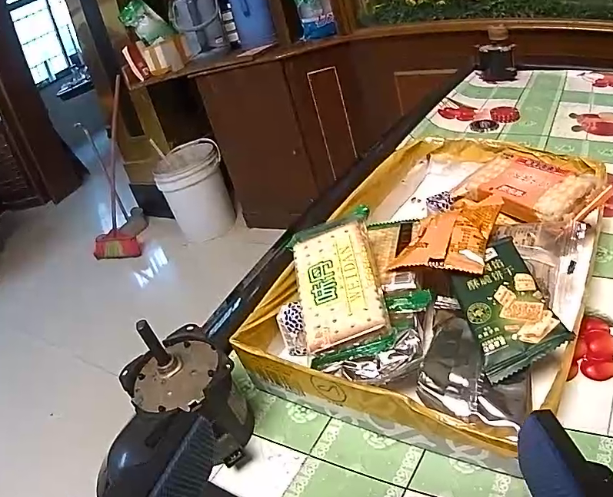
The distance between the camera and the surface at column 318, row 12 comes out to 5.0 ft.
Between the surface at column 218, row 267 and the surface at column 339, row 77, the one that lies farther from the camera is the surface at column 218, row 267.
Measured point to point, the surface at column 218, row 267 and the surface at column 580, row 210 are 5.6 ft apart.
